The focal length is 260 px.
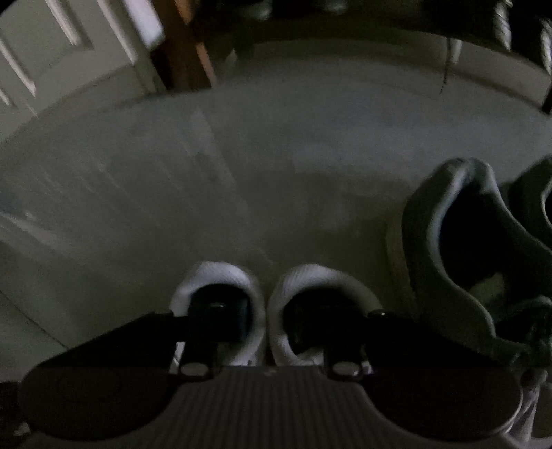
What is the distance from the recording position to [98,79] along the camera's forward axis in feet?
1.001

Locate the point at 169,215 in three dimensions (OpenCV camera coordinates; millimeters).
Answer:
(-117, -22, 257)

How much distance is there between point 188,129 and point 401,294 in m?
0.324

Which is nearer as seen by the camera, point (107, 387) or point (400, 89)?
point (107, 387)

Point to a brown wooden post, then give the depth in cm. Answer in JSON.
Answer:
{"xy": [186, 51], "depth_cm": 27.5}

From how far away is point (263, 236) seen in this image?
22.4cm

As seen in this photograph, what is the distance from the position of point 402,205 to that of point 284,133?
15.2 centimetres

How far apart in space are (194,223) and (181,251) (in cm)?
3.0

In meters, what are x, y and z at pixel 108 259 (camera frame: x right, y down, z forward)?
(-0.199, 0.028, 0.252)

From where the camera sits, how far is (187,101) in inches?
14.16

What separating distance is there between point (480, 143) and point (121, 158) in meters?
0.500

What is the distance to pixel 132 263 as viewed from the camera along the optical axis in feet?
0.791

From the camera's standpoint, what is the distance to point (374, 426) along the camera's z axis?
3.7 centimetres

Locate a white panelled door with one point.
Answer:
(69, 51)

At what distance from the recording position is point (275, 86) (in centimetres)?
33.0

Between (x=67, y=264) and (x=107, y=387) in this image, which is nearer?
(x=107, y=387)

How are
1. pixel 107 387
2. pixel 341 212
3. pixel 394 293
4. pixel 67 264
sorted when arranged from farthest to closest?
pixel 67 264 → pixel 341 212 → pixel 394 293 → pixel 107 387

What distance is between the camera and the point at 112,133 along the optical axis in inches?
14.98

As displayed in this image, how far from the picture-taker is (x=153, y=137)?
1.096 feet
